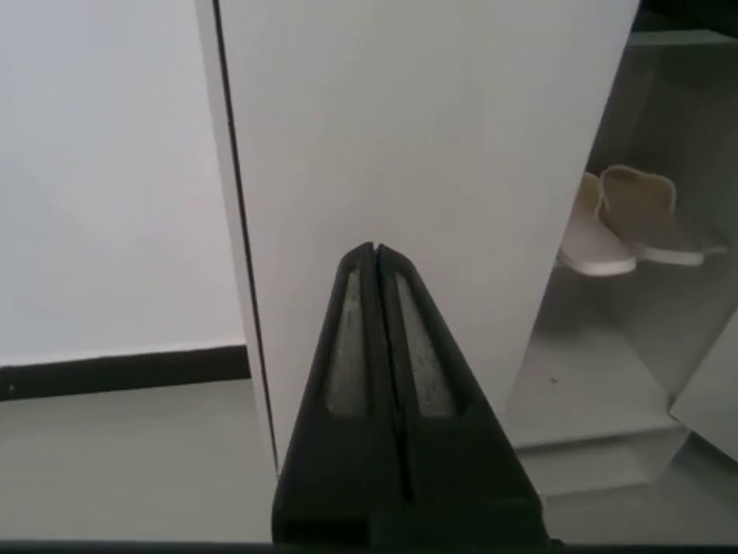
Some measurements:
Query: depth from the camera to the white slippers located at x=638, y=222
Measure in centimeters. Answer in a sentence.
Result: The camera sees the white slippers located at x=638, y=222 at a depth of 53.5 cm.
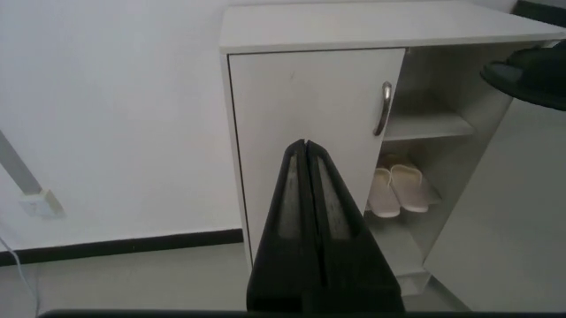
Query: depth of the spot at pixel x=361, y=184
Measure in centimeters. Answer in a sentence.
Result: The camera sees the spot at pixel x=361, y=184 at a depth of 53.5 cm.
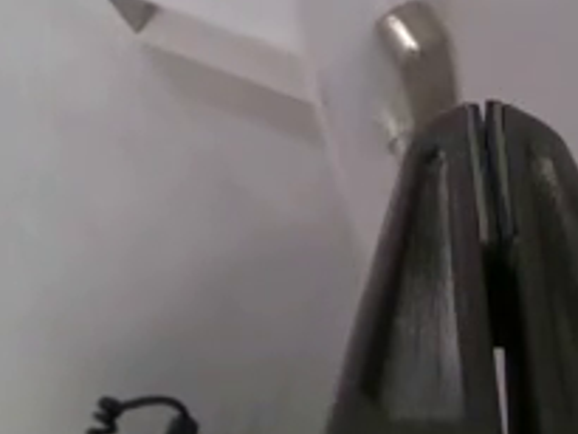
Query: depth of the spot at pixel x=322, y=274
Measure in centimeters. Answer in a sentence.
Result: The camera sees the spot at pixel x=322, y=274 at a depth of 104.2 cm.
